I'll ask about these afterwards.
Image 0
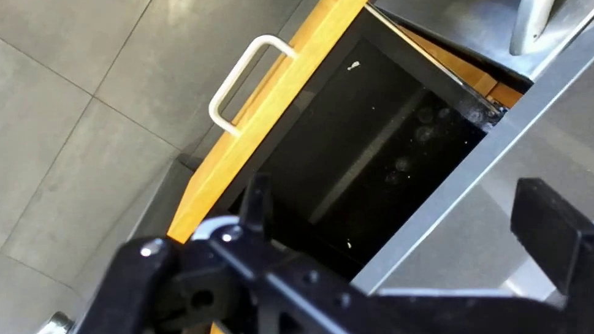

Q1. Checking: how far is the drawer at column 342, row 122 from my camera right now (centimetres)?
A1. 45.2

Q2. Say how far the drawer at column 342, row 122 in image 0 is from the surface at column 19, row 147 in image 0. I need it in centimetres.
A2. 112.6

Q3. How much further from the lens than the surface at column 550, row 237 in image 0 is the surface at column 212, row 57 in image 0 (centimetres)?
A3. 103.0

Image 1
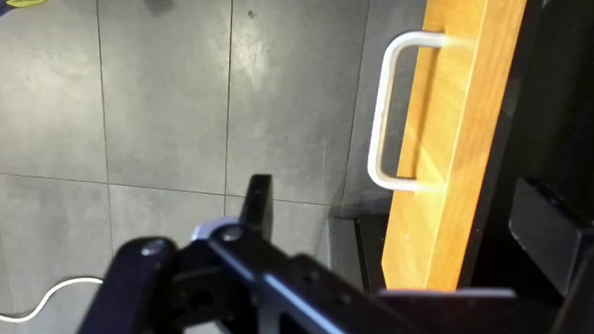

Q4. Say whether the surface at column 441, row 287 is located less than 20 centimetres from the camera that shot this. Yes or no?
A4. no

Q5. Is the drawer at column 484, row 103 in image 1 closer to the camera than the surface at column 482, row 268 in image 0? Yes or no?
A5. yes

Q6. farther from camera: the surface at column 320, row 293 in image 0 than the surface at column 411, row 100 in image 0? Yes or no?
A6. no

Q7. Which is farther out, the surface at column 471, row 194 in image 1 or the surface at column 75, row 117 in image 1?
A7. surface at column 75, row 117 in image 1

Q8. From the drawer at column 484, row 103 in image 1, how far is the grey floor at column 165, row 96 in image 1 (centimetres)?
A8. 96.0

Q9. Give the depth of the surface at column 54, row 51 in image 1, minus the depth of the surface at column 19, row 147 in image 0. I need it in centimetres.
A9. -21.1

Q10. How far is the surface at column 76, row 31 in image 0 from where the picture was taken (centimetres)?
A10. 113.5

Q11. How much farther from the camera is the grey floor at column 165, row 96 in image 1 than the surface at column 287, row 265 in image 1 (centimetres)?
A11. 97.6

